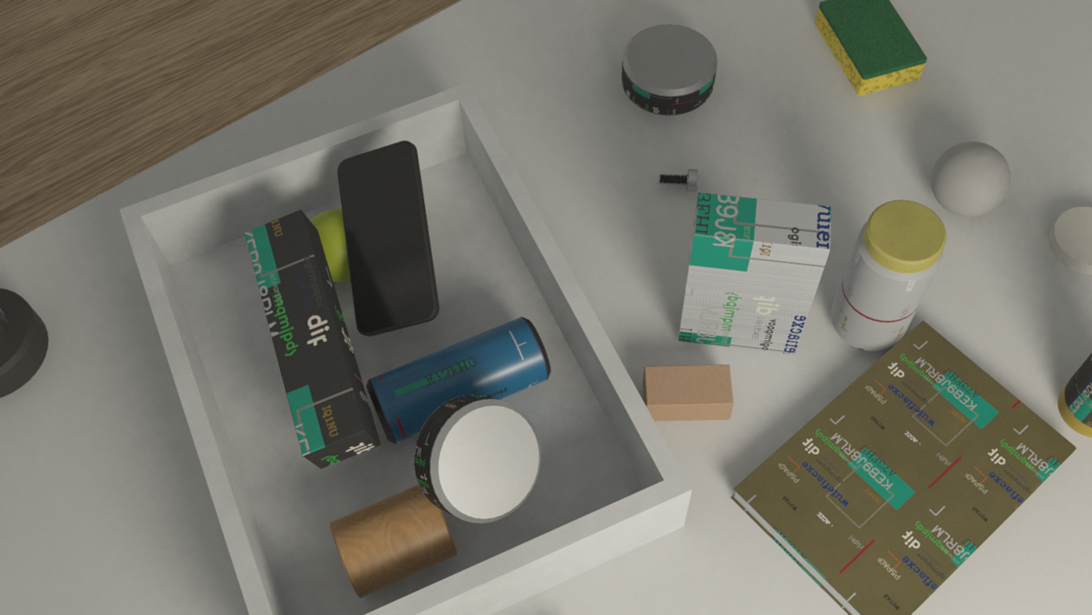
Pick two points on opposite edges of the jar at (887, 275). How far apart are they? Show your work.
Actual span ≈ 5.9 cm
Edges: (850, 256), (924, 294)
Apparent span = sqrt((924 - 850)^2 + (294 - 256)^2) = 83 px
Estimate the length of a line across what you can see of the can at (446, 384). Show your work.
Actual span ≈ 13.3 cm
Edges: (376, 413), (543, 345)
Apparent span = sqrt((543 - 376)^2 + (413 - 345)^2) = 180 px
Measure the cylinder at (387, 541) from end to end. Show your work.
Actual span ≈ 7.4 cm
Edges: (341, 561), (443, 518)
Apparent span = sqrt((443 - 341)^2 + (561 - 518)^2) = 111 px
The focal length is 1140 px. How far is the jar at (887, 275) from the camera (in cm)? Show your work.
Distance = focal length * actual span / apparent span = 1140 * 5.9 / 83 = 81.0 cm
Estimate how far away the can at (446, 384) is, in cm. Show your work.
Distance = focal length * actual span / apparent span = 1140 * 13.3 / 180 = 84.2 cm
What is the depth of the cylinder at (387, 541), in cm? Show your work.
Distance = focal length * actual span / apparent span = 1140 * 7.4 / 111 = 76.0 cm
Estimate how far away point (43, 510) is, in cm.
86.1
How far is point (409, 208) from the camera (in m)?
0.881
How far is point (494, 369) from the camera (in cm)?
85.0
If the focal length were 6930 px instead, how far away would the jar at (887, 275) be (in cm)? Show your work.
Distance = focal length * actual span / apparent span = 6930 * 5.9 / 83 = 492.6 cm
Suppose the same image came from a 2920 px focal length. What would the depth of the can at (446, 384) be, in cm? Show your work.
Distance = focal length * actual span / apparent span = 2920 * 13.3 / 180 = 215.8 cm
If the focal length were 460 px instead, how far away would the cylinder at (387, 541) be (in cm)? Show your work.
Distance = focal length * actual span / apparent span = 460 * 7.4 / 111 = 30.7 cm
